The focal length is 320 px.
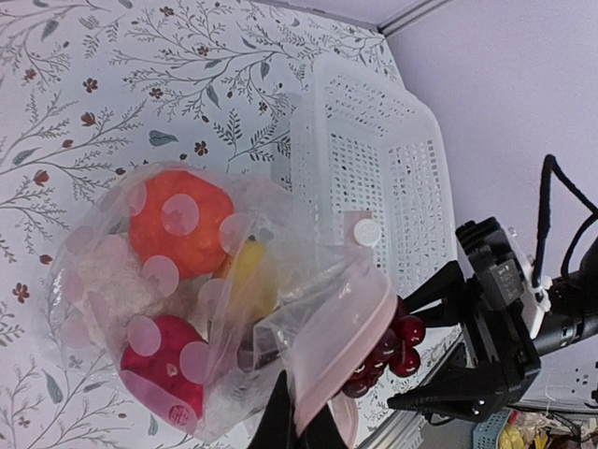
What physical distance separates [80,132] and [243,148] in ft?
0.605

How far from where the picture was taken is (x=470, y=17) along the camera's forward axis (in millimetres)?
511

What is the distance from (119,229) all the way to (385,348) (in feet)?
0.617

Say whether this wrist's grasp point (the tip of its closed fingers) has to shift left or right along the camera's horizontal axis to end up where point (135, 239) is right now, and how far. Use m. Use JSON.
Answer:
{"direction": "left", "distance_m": 0.109}

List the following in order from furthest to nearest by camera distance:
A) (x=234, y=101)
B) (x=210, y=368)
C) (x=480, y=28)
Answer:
(x=480, y=28) → (x=234, y=101) → (x=210, y=368)

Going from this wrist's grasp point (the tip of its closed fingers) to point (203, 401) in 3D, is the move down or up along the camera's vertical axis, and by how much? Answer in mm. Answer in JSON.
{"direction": "down", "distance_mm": 55}

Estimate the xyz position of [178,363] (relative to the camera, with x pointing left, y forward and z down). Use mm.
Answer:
(70, 170, 86)

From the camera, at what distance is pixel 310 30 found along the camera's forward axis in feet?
1.551

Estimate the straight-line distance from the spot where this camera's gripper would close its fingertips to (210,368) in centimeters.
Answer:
9.6

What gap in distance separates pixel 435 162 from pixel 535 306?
34.8 centimetres

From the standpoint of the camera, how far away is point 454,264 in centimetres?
22.5

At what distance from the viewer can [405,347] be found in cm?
17.0

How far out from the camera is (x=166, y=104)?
1.025 feet

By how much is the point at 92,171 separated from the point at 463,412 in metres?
0.367

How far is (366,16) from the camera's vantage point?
585mm

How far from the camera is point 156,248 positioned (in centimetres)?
19.3

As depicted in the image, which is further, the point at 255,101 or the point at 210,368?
the point at 255,101

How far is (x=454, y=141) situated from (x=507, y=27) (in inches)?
11.22

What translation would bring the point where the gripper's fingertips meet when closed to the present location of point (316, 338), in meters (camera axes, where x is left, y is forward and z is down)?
(-0.006, -0.004, -0.017)

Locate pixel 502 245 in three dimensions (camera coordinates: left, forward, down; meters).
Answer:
(-0.103, 0.137, 0.012)

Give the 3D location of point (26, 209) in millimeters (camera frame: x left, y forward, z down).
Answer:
(242, 215, -10)

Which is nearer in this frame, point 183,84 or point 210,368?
point 210,368

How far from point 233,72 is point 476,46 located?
0.515 m

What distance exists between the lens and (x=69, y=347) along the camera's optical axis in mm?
221

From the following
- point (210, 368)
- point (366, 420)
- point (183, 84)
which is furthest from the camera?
point (366, 420)

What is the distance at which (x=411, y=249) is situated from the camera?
48.5 cm

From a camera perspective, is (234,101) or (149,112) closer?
(149,112)
